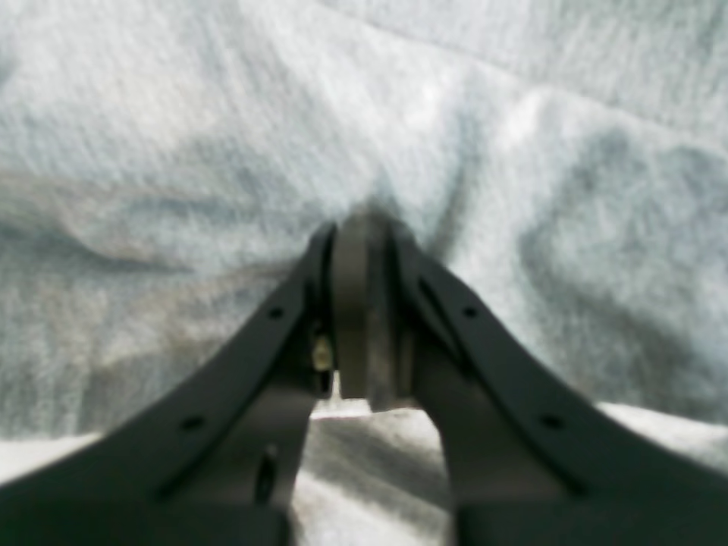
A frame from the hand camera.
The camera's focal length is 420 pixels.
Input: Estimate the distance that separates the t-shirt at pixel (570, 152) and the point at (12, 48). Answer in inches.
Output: Approximately 7.2in.
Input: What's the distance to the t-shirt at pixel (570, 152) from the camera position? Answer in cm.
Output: I'd estimate 11.9cm.
